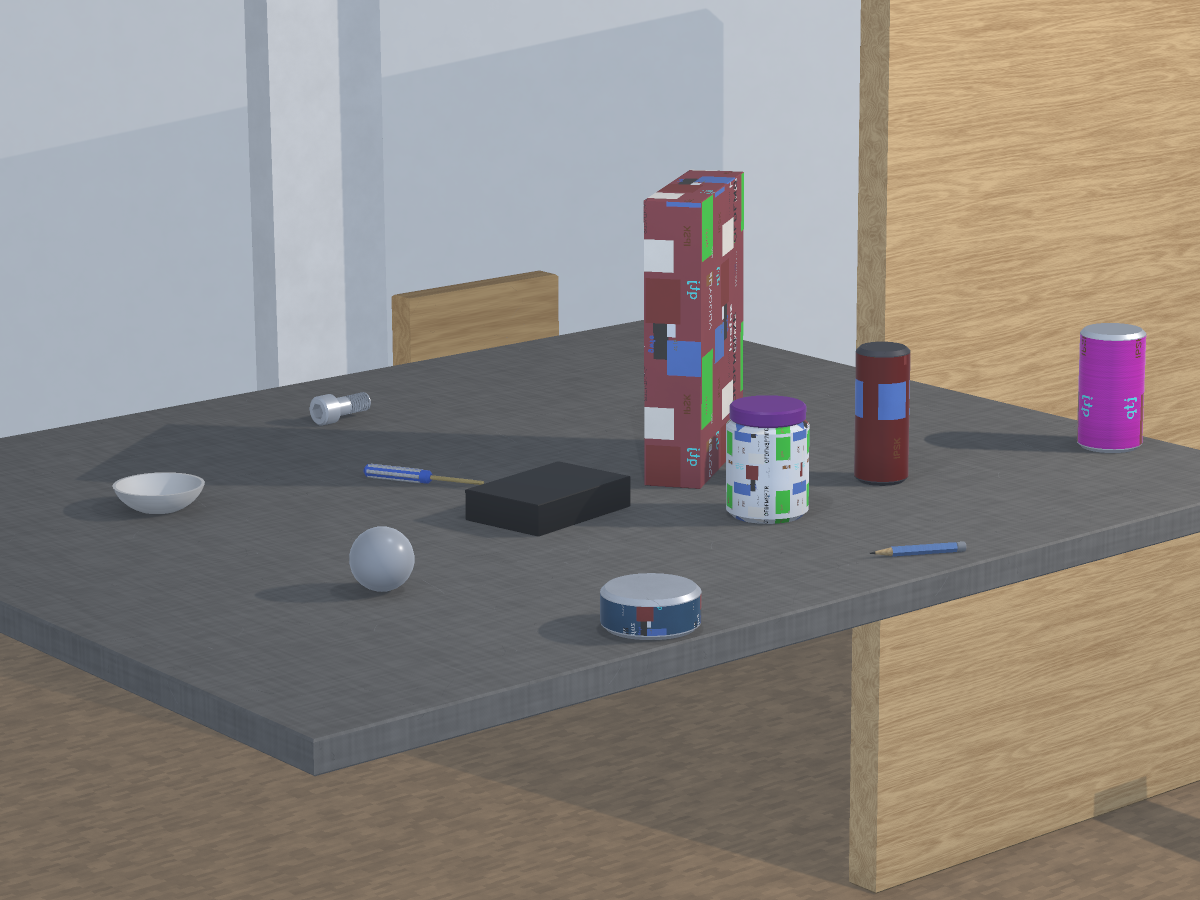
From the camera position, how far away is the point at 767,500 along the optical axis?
9.908 feet

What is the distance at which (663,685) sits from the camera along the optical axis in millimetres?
5419

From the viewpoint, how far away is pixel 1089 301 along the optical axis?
4.580m

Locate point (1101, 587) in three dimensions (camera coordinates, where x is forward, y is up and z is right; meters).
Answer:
(4.716, -0.200, 0.729)

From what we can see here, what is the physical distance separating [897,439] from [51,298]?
370.7cm

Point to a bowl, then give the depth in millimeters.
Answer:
(159, 491), 3124 millimeters

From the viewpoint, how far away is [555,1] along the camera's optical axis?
20.758 feet

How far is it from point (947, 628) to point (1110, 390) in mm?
1296

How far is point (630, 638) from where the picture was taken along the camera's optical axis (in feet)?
8.838

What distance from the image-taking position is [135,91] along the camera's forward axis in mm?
6447

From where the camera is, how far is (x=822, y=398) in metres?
3.515

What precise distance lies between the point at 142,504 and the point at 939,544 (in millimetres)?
750

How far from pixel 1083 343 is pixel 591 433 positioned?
51.5 centimetres

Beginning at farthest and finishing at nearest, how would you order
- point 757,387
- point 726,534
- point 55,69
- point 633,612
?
1. point 55,69
2. point 757,387
3. point 726,534
4. point 633,612

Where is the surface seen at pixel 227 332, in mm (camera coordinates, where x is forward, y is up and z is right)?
(6554, 237, -753)

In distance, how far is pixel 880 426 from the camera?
3143mm

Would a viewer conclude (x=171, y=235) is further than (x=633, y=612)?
Yes

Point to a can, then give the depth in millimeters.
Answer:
(882, 413), 3139 millimeters

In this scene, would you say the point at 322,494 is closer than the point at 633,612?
No
